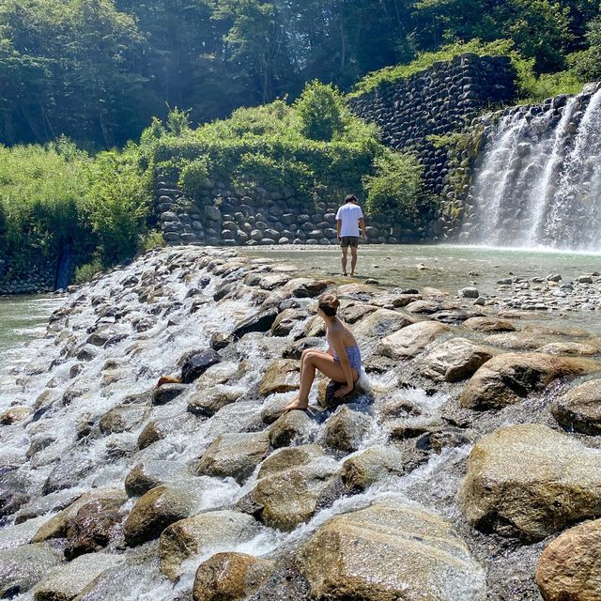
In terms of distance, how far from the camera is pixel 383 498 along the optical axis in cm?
284

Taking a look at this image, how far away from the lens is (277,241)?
63.2 feet

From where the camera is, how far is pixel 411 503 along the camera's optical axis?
2760 millimetres

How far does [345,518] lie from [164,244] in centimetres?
1667

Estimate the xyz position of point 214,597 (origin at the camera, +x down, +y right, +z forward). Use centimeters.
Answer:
(120, -35, 242)

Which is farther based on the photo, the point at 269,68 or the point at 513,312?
the point at 269,68

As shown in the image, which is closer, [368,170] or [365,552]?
[365,552]

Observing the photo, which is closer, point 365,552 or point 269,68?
point 365,552

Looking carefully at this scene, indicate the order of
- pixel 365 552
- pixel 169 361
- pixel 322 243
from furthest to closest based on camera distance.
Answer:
pixel 322 243, pixel 169 361, pixel 365 552

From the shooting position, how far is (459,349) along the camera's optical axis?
4039 mm

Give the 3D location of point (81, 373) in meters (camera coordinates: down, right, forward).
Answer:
(0.97, -2.92, 7.97)

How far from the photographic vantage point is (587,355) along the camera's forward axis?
3.86 metres

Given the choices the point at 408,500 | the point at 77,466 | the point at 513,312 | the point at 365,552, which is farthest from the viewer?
the point at 513,312

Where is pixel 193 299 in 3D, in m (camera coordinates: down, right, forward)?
(-0.02, -1.69, 9.51)

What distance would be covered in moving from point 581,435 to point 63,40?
4465 cm

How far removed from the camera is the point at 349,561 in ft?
7.12

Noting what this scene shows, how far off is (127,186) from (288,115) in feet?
36.6

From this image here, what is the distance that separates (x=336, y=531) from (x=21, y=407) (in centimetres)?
609

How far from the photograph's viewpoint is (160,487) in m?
3.48

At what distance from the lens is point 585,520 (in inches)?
89.2

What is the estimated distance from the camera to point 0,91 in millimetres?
38688

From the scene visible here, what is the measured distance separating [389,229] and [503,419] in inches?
681

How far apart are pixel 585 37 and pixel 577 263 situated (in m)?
15.6
